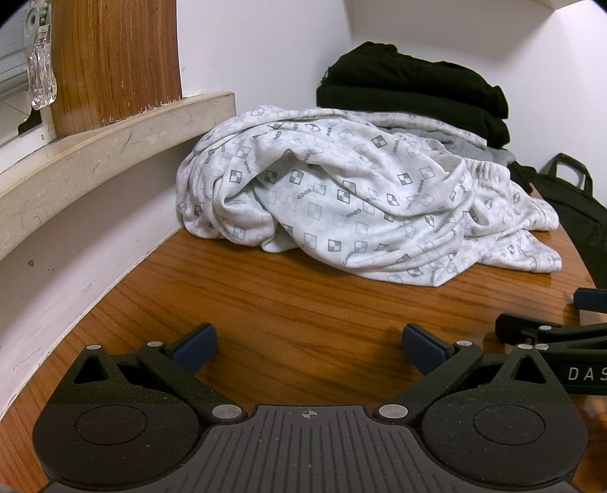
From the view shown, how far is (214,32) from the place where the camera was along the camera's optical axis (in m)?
0.198

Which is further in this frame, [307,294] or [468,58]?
[468,58]

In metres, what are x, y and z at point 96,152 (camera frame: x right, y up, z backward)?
(-0.117, 0.057, -0.114)

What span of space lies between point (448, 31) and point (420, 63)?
280 millimetres

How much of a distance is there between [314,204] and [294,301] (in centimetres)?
6.1

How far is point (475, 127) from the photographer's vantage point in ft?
1.225

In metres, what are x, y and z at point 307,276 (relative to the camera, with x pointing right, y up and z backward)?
(-0.003, -0.013, -0.195)

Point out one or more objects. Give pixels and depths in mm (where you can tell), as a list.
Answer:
- wooden table (304, 311): 170 mm
- pale window ledge (95, 152)

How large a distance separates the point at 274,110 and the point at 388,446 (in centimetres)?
20.8

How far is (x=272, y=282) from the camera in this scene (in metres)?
0.191

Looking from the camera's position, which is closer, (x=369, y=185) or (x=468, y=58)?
(x=369, y=185)

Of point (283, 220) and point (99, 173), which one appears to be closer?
point (99, 173)

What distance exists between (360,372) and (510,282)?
0.496 ft

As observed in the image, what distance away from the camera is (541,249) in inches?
8.20

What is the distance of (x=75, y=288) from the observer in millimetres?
146

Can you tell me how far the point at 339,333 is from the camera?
15.8 cm

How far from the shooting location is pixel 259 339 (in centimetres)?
15.3

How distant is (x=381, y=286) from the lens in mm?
187
